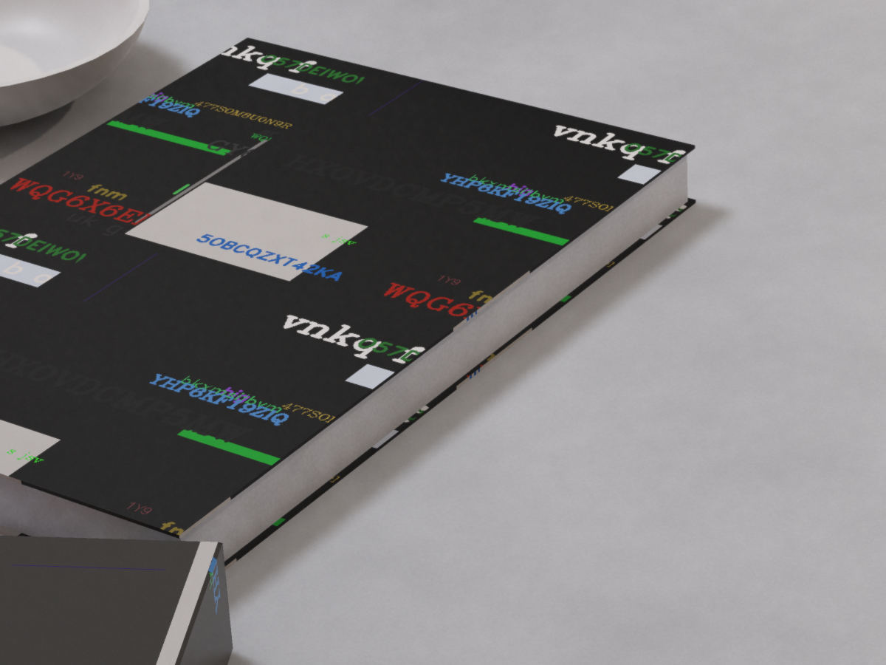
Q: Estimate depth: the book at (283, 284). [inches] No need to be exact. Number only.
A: 34
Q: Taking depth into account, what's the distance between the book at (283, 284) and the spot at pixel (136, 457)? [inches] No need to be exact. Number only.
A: 4
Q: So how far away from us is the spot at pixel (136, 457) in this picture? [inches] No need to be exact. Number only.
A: 31
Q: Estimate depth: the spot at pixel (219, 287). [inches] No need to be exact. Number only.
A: 34
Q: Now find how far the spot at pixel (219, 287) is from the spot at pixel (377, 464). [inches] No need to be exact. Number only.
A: 3
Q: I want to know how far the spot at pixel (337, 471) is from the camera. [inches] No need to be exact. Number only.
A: 32
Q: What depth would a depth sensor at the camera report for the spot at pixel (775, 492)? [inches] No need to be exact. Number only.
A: 31
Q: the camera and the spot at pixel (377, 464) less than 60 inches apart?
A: yep
